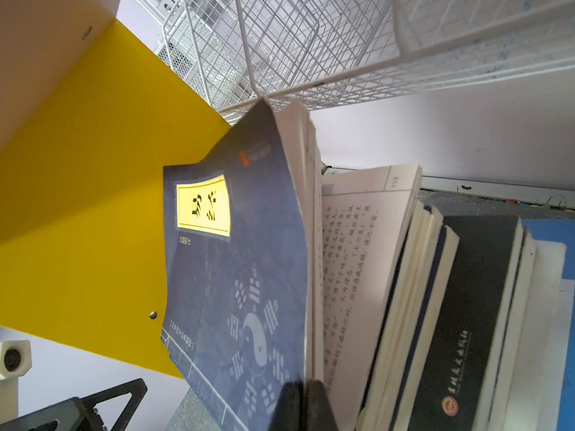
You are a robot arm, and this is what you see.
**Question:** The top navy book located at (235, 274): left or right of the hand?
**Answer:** Left

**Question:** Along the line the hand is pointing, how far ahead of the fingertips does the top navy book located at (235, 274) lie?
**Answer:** Roughly 5.1 cm

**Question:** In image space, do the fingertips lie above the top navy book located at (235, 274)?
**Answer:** No

